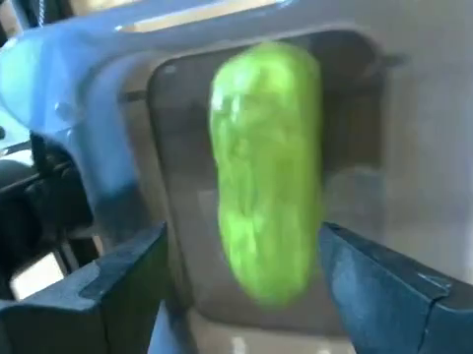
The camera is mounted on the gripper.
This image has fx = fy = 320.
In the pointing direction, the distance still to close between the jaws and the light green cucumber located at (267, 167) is 2 cm.
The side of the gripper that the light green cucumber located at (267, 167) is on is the right.
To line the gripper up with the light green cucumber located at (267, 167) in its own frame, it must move 2 cm up.
